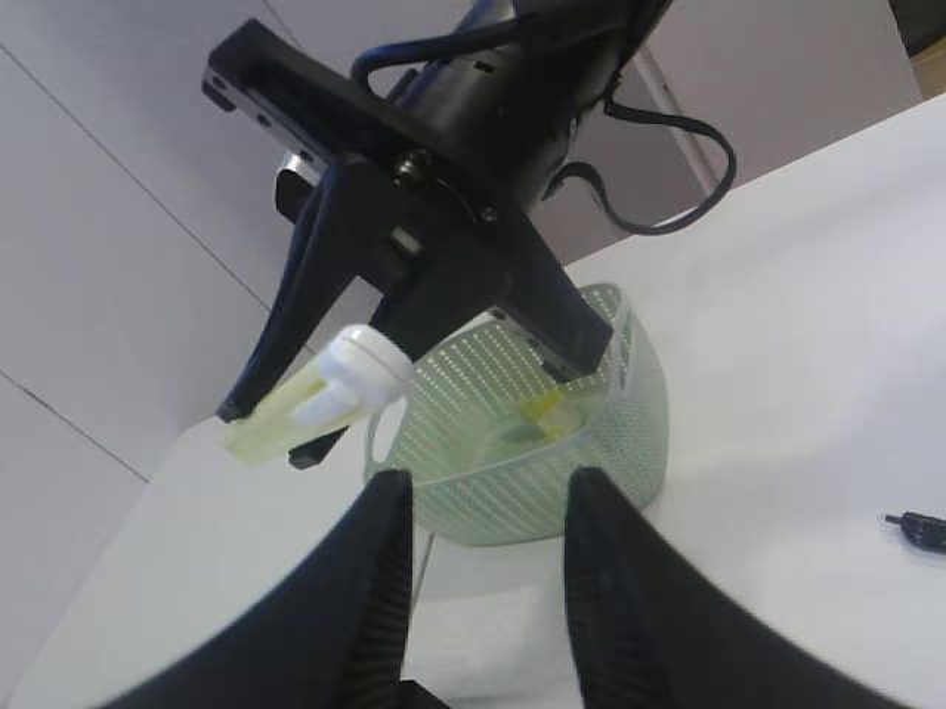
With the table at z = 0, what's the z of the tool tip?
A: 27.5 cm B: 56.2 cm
A
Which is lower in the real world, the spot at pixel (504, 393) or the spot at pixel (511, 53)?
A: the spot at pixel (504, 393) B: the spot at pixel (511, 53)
A
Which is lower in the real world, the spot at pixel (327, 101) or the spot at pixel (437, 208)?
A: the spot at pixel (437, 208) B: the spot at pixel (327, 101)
A
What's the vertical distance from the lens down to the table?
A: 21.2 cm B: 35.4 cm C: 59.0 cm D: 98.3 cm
B
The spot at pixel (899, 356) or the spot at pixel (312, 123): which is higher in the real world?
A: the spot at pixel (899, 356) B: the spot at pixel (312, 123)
B
